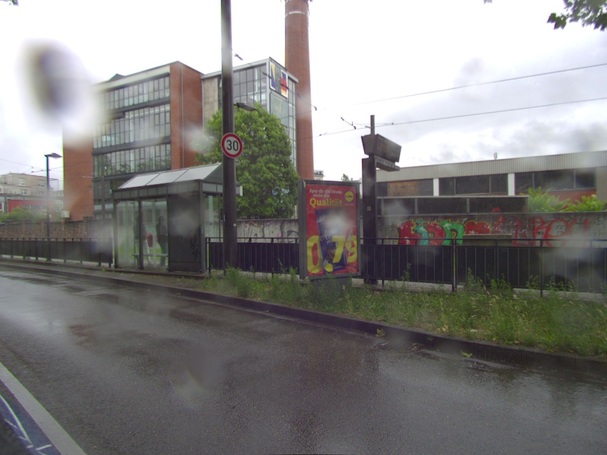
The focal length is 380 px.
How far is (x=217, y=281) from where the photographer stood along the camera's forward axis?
29.7 feet

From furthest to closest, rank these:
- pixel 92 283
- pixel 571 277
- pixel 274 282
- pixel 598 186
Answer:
pixel 598 186, pixel 92 283, pixel 274 282, pixel 571 277

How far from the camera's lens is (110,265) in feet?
43.0

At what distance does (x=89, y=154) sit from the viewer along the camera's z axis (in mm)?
44676

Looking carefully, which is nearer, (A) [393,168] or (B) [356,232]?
(B) [356,232]

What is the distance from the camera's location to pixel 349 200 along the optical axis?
7558 millimetres

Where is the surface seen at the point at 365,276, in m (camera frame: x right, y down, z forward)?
(1.32, 1.00, 7.96)

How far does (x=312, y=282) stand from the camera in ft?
22.8

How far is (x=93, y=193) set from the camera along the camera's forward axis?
44150mm

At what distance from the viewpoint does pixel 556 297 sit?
18.7 feet

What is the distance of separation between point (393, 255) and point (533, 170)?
55.6 feet

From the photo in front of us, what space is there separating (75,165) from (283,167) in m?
27.3

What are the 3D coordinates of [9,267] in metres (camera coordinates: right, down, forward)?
(-13.16, 1.72, 17.30)

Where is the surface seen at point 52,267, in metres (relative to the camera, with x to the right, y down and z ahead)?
(-10.02, 1.55, 15.40)

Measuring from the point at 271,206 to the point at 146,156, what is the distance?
16761 millimetres

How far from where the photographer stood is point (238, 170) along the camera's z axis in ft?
104

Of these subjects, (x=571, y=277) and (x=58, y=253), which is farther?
(x=58, y=253)

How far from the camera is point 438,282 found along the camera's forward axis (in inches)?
284

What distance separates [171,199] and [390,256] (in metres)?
6.80

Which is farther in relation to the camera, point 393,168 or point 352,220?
point 393,168

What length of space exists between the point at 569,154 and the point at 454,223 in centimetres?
898

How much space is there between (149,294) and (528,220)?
14513 mm

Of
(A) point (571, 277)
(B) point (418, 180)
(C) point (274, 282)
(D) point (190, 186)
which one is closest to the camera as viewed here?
(A) point (571, 277)
